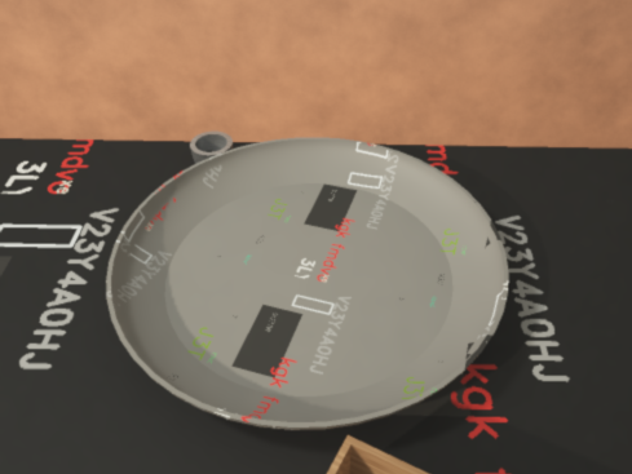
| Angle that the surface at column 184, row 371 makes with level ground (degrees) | 28 |
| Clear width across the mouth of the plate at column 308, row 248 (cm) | 24.9 |
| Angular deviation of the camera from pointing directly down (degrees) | 47 |
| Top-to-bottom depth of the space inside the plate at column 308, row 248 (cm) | 2.2 |
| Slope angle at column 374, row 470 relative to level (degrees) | 90 |
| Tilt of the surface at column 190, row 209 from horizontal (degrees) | 27 |
